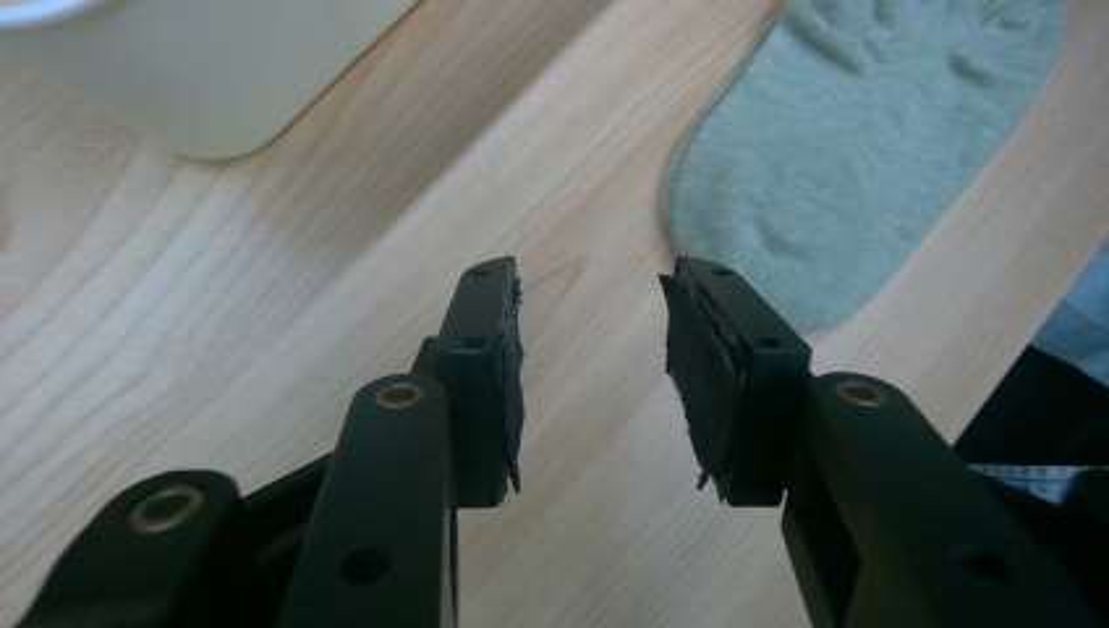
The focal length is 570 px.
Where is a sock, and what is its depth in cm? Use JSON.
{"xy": [840, 139], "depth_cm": 18.1}
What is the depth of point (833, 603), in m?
0.066
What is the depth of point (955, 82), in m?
0.189
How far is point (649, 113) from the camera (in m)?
0.181
